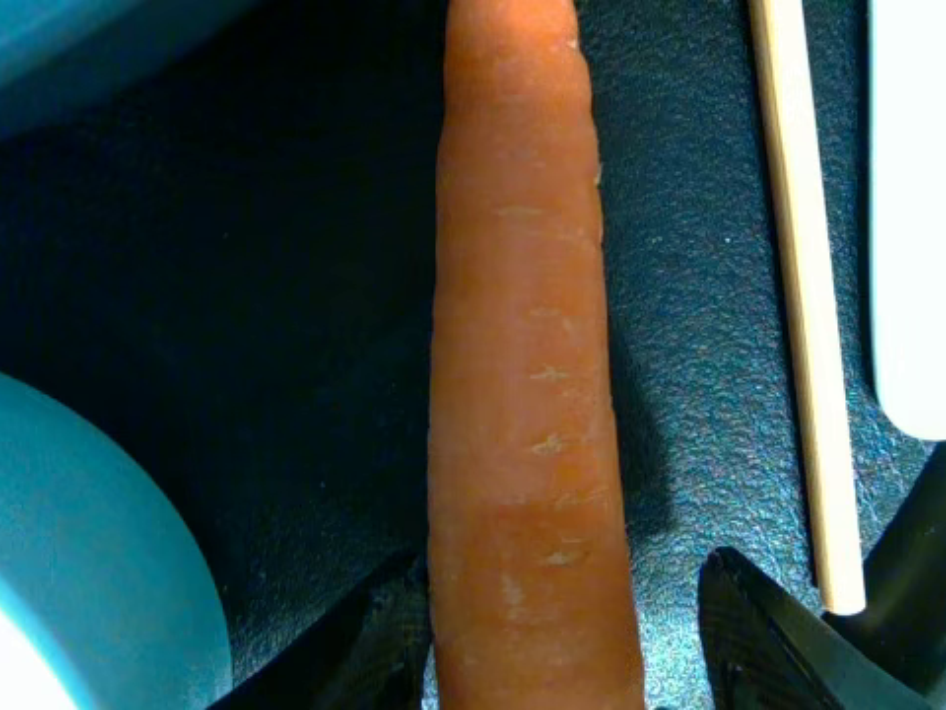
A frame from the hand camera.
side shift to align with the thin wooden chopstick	right: 0.046 m
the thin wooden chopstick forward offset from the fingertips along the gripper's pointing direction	0.011 m
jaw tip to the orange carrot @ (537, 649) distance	0.023 m
